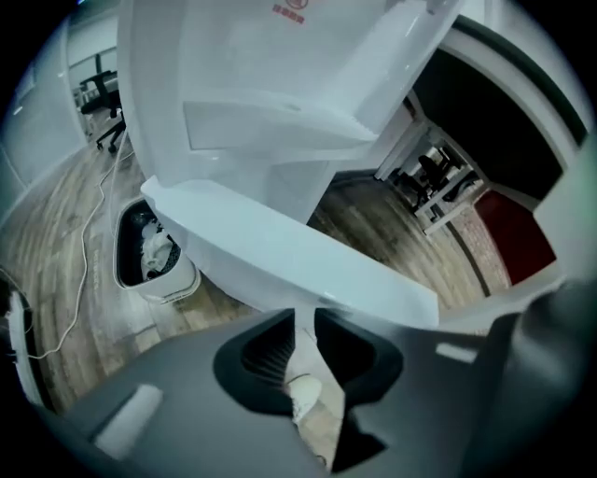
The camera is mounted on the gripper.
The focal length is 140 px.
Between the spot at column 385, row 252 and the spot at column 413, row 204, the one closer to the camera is the spot at column 385, row 252.
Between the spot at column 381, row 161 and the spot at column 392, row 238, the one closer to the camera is the spot at column 392, row 238.
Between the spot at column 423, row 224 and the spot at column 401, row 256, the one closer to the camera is the spot at column 401, row 256.
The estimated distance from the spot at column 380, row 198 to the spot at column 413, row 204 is 0.621 metres.
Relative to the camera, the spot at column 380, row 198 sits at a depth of 1.031 metres.
